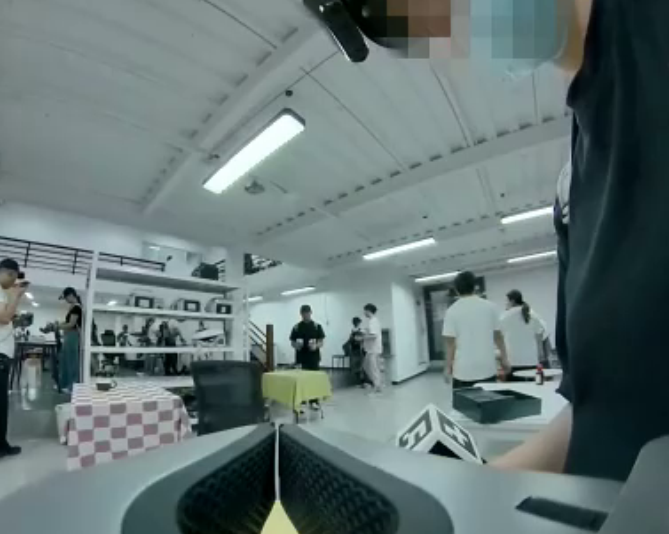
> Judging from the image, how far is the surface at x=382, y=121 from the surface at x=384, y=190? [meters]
Approximately 1.1 metres
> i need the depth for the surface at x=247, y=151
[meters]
Approximately 2.1 metres
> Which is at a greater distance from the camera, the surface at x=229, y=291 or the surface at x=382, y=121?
The surface at x=229, y=291
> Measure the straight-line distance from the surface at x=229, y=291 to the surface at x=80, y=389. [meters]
Approximately 2.7 metres
